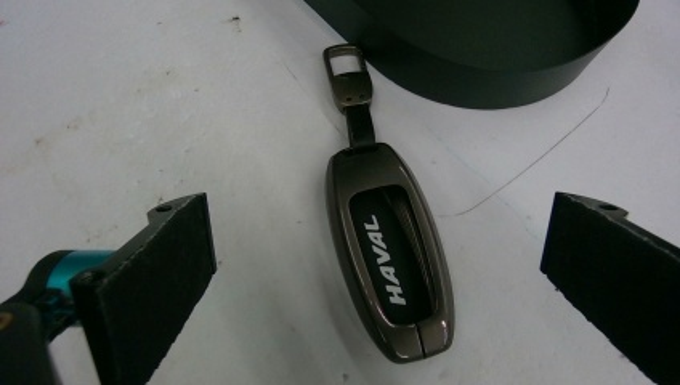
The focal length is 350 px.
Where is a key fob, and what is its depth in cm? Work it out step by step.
Position in the image: (385, 238)
Edges: (355, 147), (425, 357)
Span in pixels = √((425 − 355)² + (357 − 147)²) = 221 px
Actual span ≈ 8.7 cm
Depth = focal length × actual span / span in pixels = 350 × 8.7 / 221 = 13.8 cm
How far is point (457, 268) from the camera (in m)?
0.15
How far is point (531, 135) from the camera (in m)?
0.17
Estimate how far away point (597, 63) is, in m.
0.19
